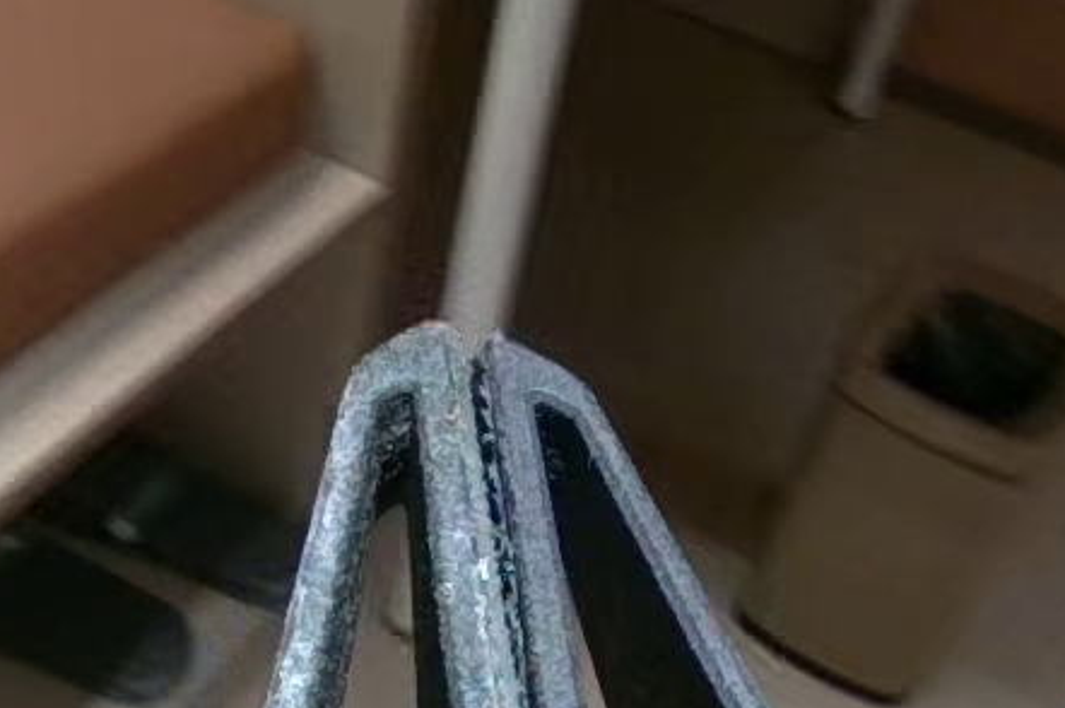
is the small bin at pixel column 969, row 372 over 8.9 cm wide
[a] No [b] Yes
=> b
I'm curious how long the small bin at pixel column 969, row 372 is.
[a] 34 cm [b] 21 cm
=> a
